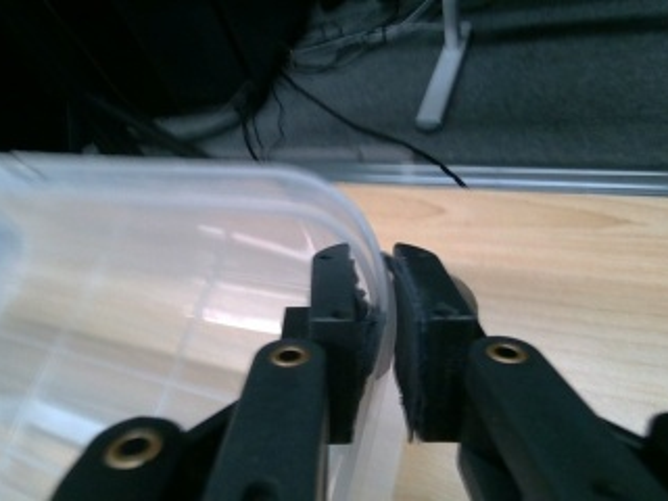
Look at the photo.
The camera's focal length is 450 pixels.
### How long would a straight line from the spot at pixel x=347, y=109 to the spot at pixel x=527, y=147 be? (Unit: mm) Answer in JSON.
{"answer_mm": 566}

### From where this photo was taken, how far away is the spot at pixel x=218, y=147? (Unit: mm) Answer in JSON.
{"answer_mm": 1509}

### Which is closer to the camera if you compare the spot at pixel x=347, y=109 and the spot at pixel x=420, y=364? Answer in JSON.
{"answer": "spot at pixel x=420, y=364"}

